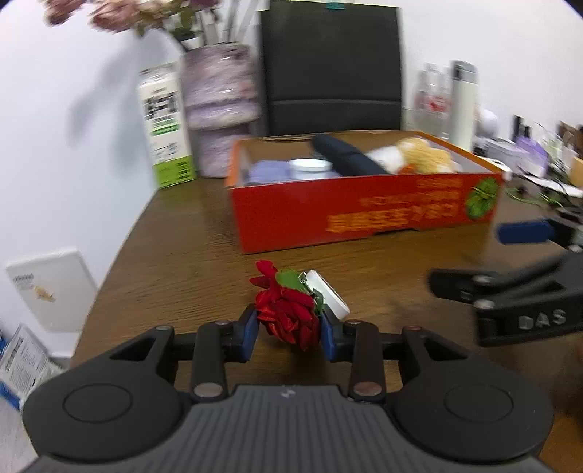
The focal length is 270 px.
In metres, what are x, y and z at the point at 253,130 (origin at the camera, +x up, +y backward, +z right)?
(0.210, -0.472, -0.066)

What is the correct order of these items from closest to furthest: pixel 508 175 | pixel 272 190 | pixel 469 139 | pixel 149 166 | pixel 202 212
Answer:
pixel 272 190 < pixel 202 212 < pixel 508 175 < pixel 469 139 < pixel 149 166

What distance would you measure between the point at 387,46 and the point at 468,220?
0.349 m

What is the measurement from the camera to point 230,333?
10.5cm

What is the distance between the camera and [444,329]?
170mm

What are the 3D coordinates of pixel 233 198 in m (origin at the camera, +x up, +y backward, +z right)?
(0.039, -0.229, -0.048)

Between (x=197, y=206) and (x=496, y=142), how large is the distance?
25.43 inches

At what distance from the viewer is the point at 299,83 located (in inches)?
16.14

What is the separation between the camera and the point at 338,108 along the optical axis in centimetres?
44.2

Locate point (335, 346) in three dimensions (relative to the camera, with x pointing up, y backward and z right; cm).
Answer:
(-3.9, -9.8, 1.8)

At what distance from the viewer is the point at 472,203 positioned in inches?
10.51

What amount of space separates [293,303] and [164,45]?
0.578m

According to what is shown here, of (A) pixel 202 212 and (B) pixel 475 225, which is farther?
(A) pixel 202 212

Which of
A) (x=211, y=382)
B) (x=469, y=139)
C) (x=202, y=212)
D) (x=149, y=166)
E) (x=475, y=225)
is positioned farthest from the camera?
(x=149, y=166)

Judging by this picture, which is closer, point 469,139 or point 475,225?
point 475,225

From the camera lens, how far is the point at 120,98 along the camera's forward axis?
1.453 ft

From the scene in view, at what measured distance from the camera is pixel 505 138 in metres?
0.636

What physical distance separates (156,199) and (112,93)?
293 mm

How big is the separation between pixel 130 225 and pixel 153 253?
16.14 inches

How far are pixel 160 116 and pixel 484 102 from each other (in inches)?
33.08

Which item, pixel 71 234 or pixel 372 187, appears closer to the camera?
pixel 372 187

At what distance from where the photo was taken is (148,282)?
24.3 centimetres

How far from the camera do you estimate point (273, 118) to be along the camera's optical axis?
431 mm
